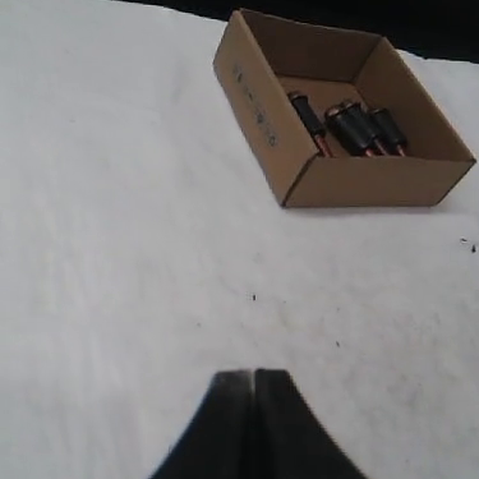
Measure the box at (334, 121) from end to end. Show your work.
Real span ≈ 18.0 cm
Edges: (253, 10), (395, 205)
Apparent span = √((395 − 253)² + (205 − 10)²) = 241 px
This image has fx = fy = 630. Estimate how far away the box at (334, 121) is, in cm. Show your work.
Distance = focal length × real span ÷ apparent span = 630 × 18.0 ÷ 241 = 47.1 cm
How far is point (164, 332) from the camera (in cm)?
32.2
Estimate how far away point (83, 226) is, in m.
0.345
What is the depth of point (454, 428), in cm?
35.4
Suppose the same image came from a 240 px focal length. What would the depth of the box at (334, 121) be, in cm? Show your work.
Distance = focal length × real span ÷ apparent span = 240 × 18.0 ÷ 241 = 17.9 cm
